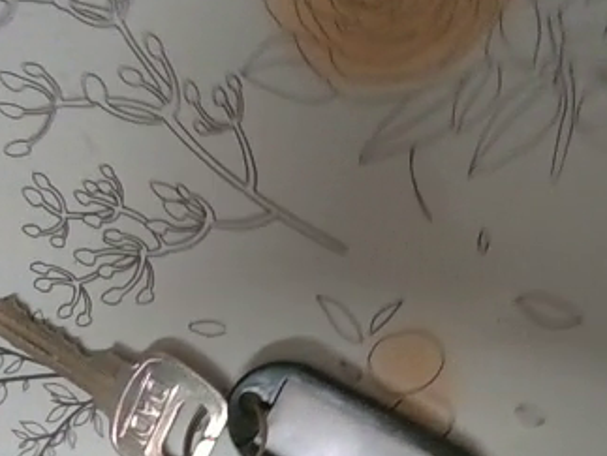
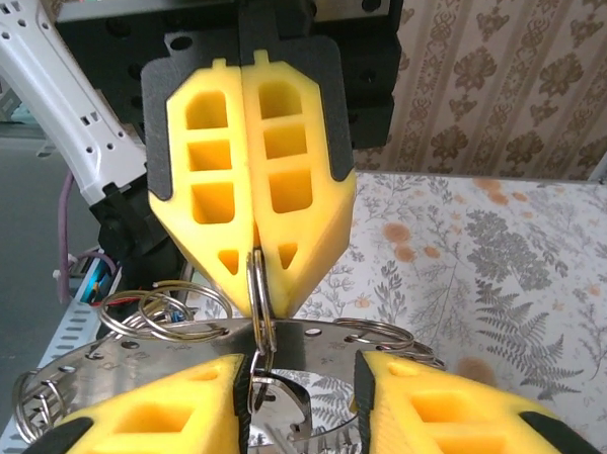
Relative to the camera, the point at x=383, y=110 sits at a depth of 147 mm.
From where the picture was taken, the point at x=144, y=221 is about 381 mm away.
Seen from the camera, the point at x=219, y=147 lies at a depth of 99 mm.
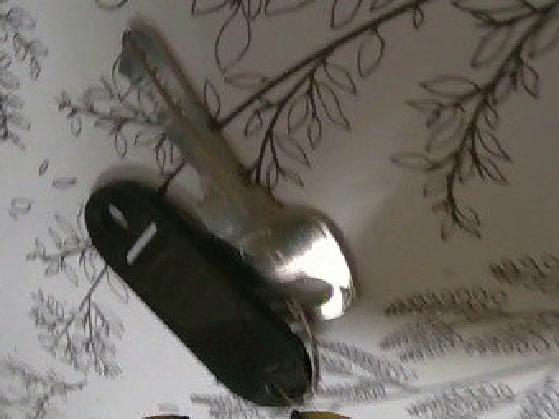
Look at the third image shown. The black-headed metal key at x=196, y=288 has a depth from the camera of 108 mm.
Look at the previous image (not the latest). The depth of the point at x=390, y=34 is 132 mm.
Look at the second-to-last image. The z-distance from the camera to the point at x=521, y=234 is 581 mm.
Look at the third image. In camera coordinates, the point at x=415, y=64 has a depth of 76 mm.
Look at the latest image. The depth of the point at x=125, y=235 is 108 mm.
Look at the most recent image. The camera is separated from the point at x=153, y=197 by 103 mm.
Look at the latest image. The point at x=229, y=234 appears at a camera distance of 102 mm.
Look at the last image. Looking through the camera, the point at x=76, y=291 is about 127 mm away.
